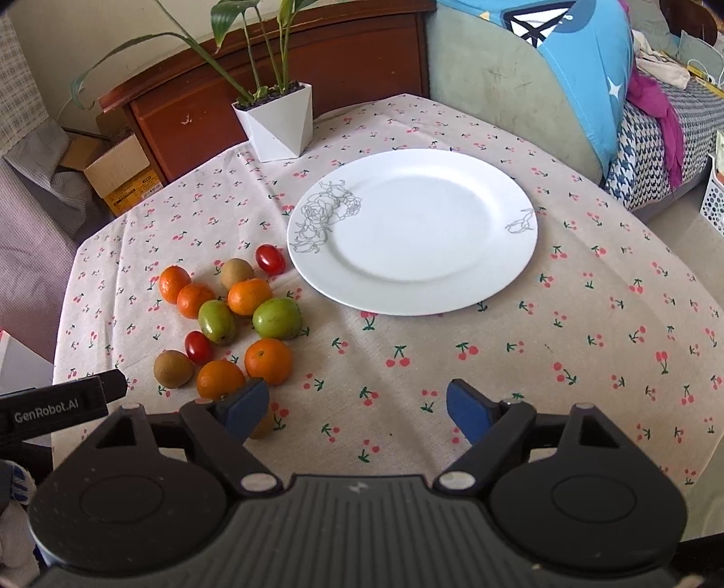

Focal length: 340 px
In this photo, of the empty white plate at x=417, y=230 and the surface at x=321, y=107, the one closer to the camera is the empty white plate at x=417, y=230.
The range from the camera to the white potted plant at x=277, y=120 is 34 centimeters.
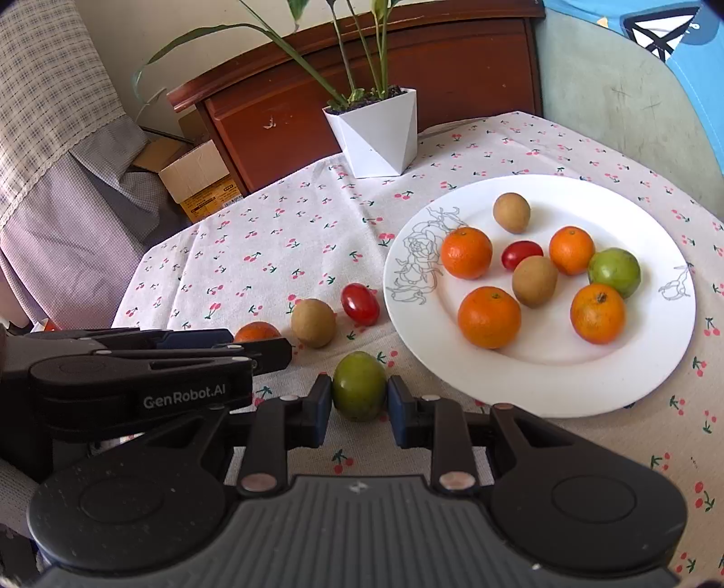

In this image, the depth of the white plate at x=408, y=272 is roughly 21 centimeters.
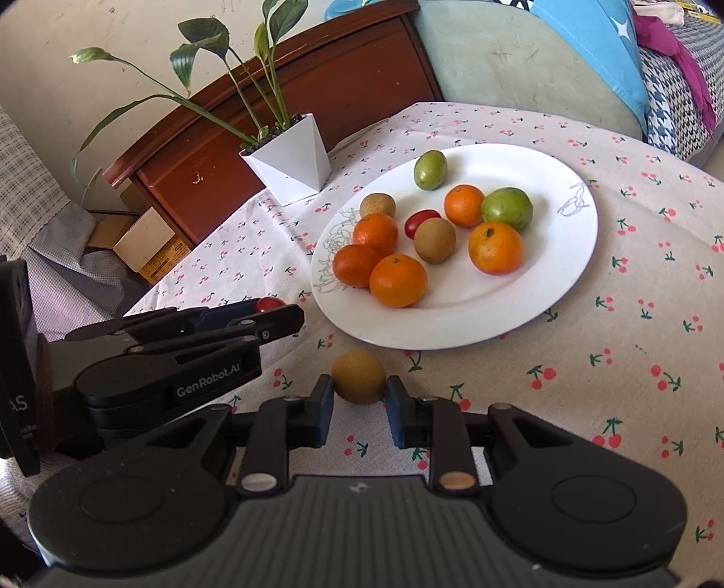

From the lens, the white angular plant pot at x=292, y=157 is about 34 centimeters away.
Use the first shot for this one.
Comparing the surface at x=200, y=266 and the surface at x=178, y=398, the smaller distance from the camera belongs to the surface at x=178, y=398.
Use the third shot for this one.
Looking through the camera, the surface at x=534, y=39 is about 24 centimeters away.
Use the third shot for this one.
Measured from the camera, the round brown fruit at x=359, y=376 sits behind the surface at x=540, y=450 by 8 centimeters.
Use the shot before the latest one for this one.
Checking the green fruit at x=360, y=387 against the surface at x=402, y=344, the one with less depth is the green fruit at x=360, y=387.
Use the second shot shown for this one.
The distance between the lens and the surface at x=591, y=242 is 16 centimeters.
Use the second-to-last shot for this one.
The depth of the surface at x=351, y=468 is 15 centimeters.
